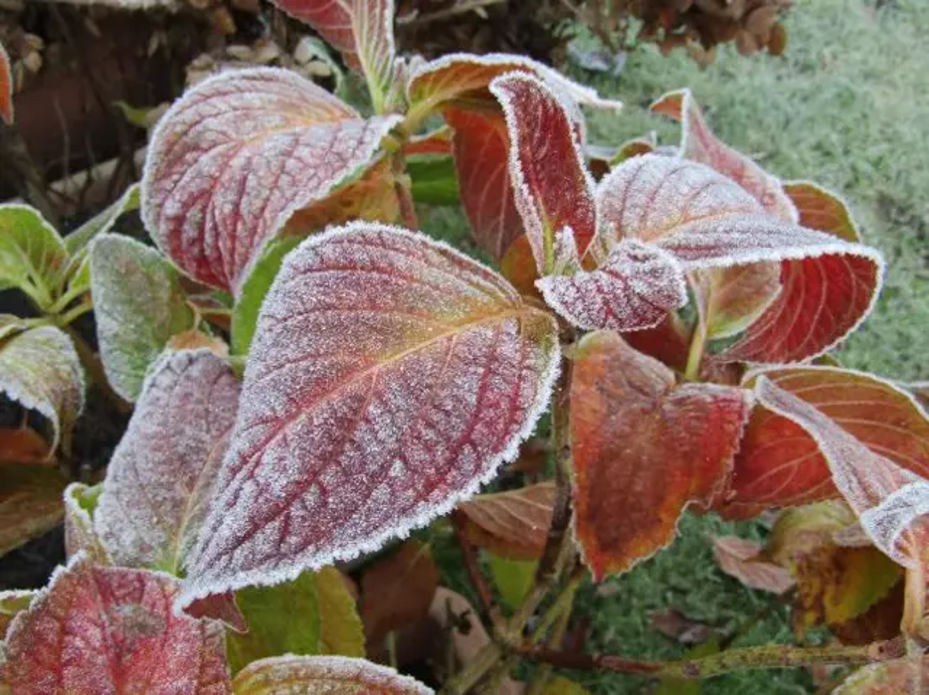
<question>So how far away from us is the green leaf at pixel <134, 308> in this picture (inches)? Digits only.</question>
<answer>23.9</answer>
<question>What's the z-distance of the spot at <677, 579> from the camera (inches)? Digits only.</question>
<answer>31.2</answer>
<question>Tell me the distance from the viewpoint to the plant stem at pixel <722, 660>. Measure in inches. Digits only.</question>
<answer>20.7</answer>
<question>Work out how far the spot at <619, 453> is from the camera's viewpoint. Measure in inches. Digits only.</question>
<answer>19.3</answer>
<question>Is the spot at <849, 269> nearer to the camera than the spot at <385, 508>, or the other way round?</question>
<answer>spot at <385, 508></answer>
<question>What's the length of the vector from the plant stem at pixel <722, 660> to the green leaf at pixel <134, 308> (inches)? Digits only.</question>
<answer>10.3</answer>
